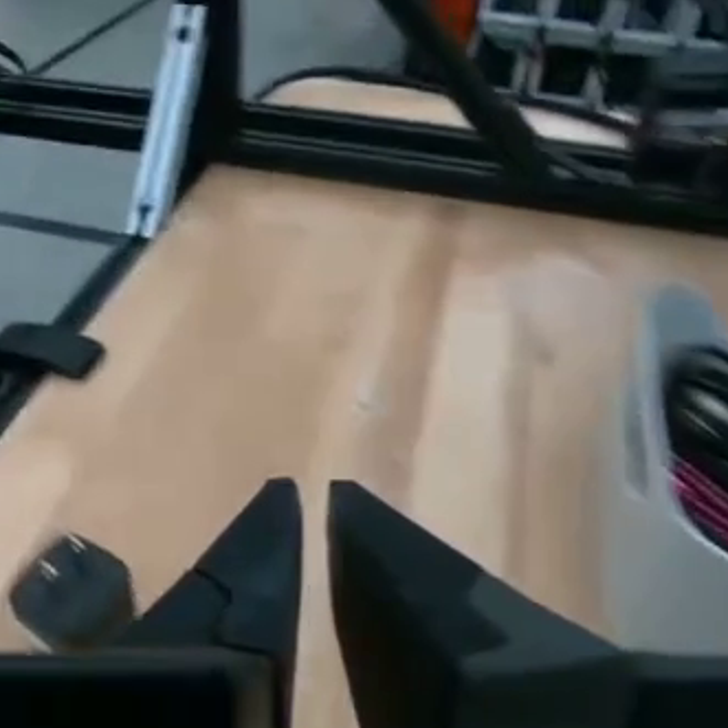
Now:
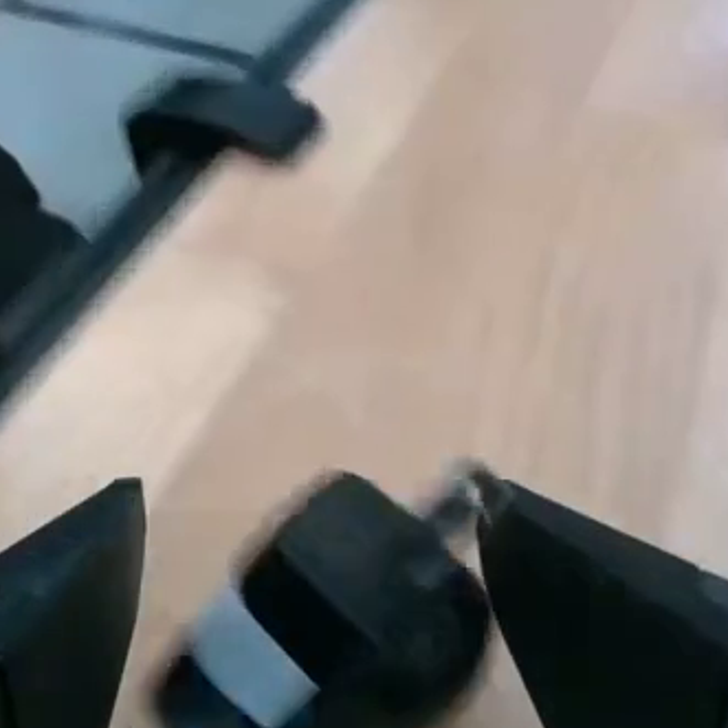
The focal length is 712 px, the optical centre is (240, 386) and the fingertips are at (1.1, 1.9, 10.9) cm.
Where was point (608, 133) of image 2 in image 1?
[268, 349]
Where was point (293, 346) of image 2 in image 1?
[87, 492]
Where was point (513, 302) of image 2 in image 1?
[211, 456]
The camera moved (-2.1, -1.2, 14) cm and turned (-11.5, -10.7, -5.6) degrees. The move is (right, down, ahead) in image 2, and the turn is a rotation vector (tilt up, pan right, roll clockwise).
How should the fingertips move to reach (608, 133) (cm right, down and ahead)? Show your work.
Match in image 1: (268, 349)
Lens distortion: small
Corrected for the turn = (268, 349) rotated by (11.5, 10.7, 5.6) degrees = (418, 209)
Parallax in x = 418 − 608 = -190 px
Pixels from centre = 418 − 240 = 178 px
Depth = (focal length × move right − pixels from centre × move ahead) / parallax = (712 × (-2.1) − 178 × 14) / (-190) = (-1495.2 − 2492) / (-190) = -3987.2 / (-190) = 21.0 cm
Right of the camera = (x − centre x) × depth / focal length = (608 − 240) × 21.0 / 712 = 10.9 cm
Down from the camera = (y − centre y) × depth / focal length = (133 − 386) × 21.0 / 712 = -7.5 cm
From the fingertips = (right, down, depth) − fingertips = (10.9, -7.5, 21.0) − (1.1, 1.9, 10.9) = (9.8, -9.4, 10.1) cm
Between the fingers? no
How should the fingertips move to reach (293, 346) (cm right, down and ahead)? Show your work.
Match in image 1: (87, 492)
Lens distortion: small
Corrected for the turn = (87, 492) rotated by (11.5, 10.7, 5.6) degrees = (221, 339)
Parallax in x = 221 − 293 = -72 px
Pixels from centre = 221 − 240 = -19 px
Depth = (focal length × move right − pixels from centre × move ahead) / parallax = (712 × (-2.1) − (-19) × 14) / (-72) = (-1495.2 − (-266)) / (-72) = -1229.2 / (-72) = 17.1 cm
Right of the camera = (x − centre x) × depth / focal length = (293 − 240) × 17.1 / 712 = 1.3 cm
Down from the camera = (y − centre y) × depth / focal length = (346 − 386) × 17.1 / 712 = -1.0 cm
From the fingertips = (right, down, depth) − fingertips = (1.3, -1.0, 17.1) − (1.1, 1.9, 10.9) = (0.2, -2.9, 6.2) cm
Between the fingers? no
